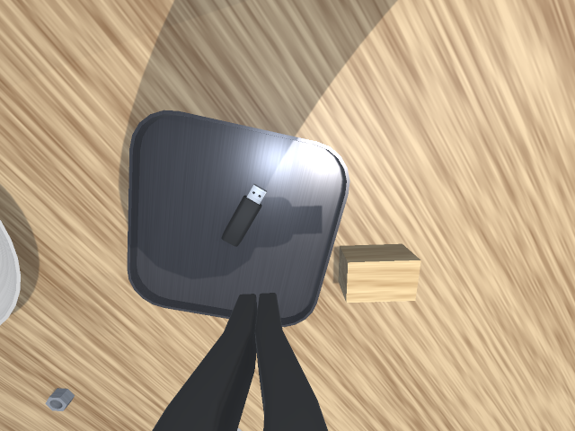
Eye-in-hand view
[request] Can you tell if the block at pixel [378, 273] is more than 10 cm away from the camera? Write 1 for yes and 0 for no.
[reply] 1
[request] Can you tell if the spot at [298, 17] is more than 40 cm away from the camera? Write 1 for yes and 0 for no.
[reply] 0
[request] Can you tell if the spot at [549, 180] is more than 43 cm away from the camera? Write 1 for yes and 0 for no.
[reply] 0
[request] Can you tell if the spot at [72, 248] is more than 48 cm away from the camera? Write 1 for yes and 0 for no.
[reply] 0
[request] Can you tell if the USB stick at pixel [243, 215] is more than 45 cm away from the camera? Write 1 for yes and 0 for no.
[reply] 0
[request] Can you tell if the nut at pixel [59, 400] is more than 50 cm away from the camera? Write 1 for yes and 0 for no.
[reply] 0
